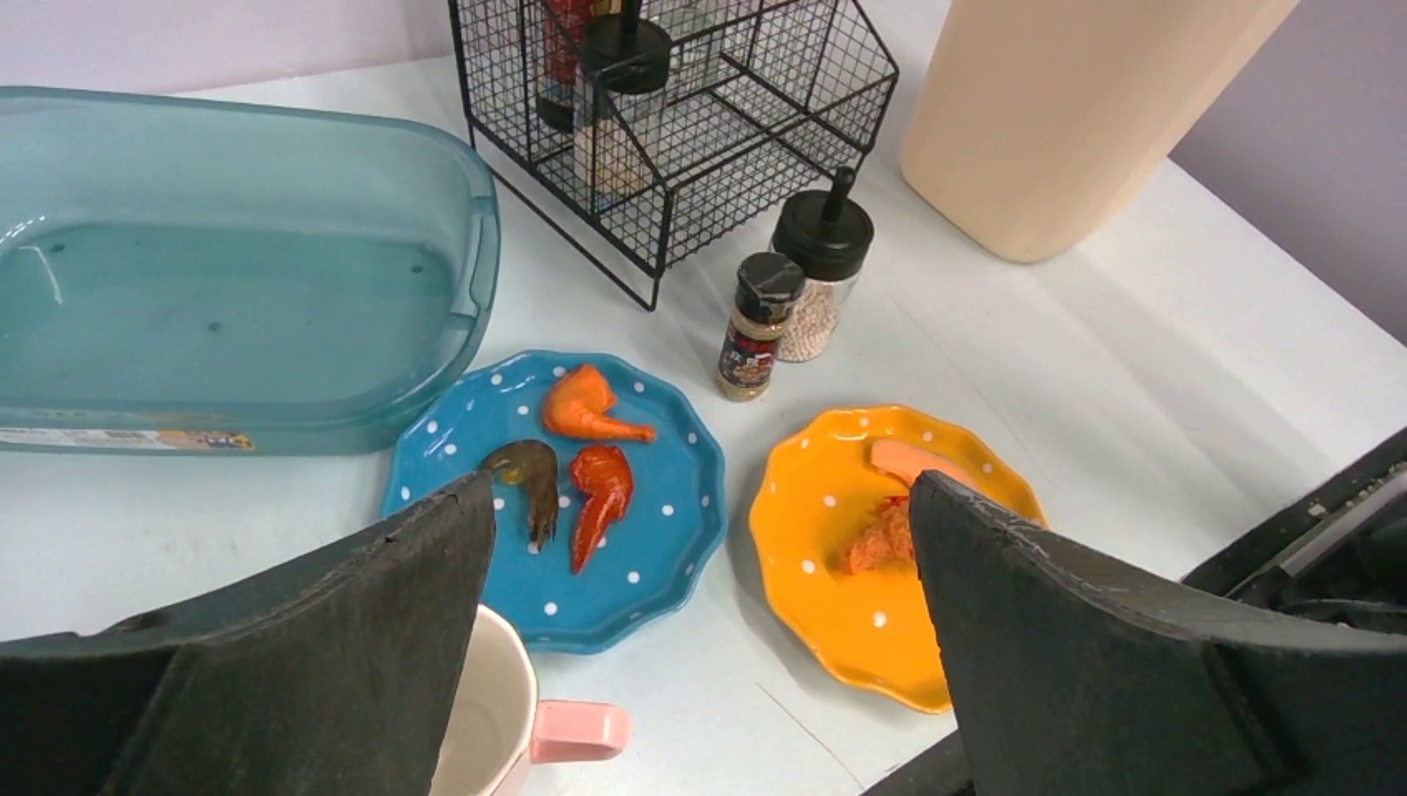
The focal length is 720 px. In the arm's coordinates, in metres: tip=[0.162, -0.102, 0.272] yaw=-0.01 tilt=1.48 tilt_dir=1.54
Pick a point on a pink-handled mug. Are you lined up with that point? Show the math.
Pink-handled mug: pixel (510, 730)
Spot straight below the gripper: (635, 733)
Gap right in the picture ≈ -0.051 m
Gap up in the picture ≈ -0.019 m
Picture right, in the arm's axes = (cos(yaw), sin(yaw)) = (cos(-0.01), sin(-0.01)) = (1.000, -0.010)
Picture up, in the arm's axes = (-sin(yaw), cos(yaw)) = (0.010, 1.000)
Move = gap right * picture right + gap up * picture up = -0.051 * (1.000, -0.010) + (-0.019) * (0.010, 1.000) = (-0.051, -0.018) m
New position = tip + move = (0.162, -0.102) + (-0.051, -0.018) = (0.111, -0.120) m
Distance to move = sqrt((-0.051)^2 + (-0.018)^2) = 0.054 m
Lined up (within 0.02 m)? 0.054 >= 0.02, so no
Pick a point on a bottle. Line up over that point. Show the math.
Bottle: pixel (769, 274)
Spot straight below the gripper: (635, 733)
Gap right in the picture ≈ 0.062 m
Gap up in the picture ≈ 0.235 m
Picture right, in the arm's axes = (cos(yaw), sin(yaw)) = (cos(-0.01), sin(-0.01)) = (1.000, -0.010)
Picture up, in the arm's axes = (-sin(yaw), cos(yaw)) = (0.010, 1.000)
Move = gap right * picture right + gap up * picture up = 0.062 * (1.000, -0.010) + 0.235 * (0.010, 1.000) = (0.064, 0.234) m
New position = tip + move = (0.162, -0.102) + (0.064, 0.234) = (0.226, 0.132) m
Distance to move = sqrt(0.064^2 + 0.234^2) = 0.243 m
Lined up before moving (within 0.02 m)? 0.243 >= 0.02, so no
